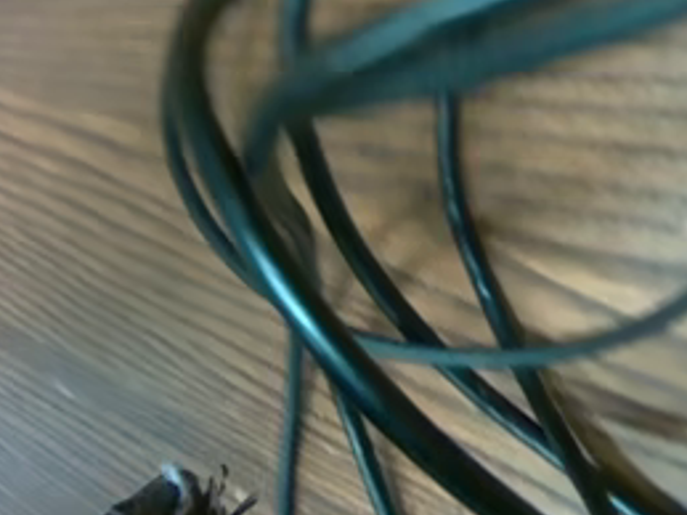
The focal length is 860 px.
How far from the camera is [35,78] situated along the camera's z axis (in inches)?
11.66

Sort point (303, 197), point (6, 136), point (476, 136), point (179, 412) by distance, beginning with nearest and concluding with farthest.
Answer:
point (476, 136)
point (303, 197)
point (179, 412)
point (6, 136)

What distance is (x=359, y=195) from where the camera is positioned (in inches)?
8.31

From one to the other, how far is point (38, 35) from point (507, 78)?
0.574ft

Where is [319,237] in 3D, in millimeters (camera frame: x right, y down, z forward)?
(-5, -5, 219)

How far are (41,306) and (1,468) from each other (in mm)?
57

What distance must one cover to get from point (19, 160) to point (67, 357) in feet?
0.220

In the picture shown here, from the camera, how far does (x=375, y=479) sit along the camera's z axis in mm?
206

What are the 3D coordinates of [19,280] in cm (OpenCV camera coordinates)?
(-10.1, 0.6, 30.1)

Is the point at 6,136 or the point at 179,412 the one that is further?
the point at 6,136

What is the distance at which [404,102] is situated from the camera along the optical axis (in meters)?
0.202

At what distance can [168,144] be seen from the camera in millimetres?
240

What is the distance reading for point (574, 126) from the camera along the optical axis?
0.174 metres

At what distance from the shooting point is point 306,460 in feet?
0.731

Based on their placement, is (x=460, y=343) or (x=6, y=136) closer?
(x=460, y=343)

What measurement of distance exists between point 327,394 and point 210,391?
0.041m

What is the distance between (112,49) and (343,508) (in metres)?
0.151

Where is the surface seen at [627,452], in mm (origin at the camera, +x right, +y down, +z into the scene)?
(57, 39, 167)

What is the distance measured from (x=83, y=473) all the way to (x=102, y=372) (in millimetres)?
32

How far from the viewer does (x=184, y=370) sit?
0.251 meters

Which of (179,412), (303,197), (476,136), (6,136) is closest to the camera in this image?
(476,136)

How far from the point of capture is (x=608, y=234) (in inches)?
6.66
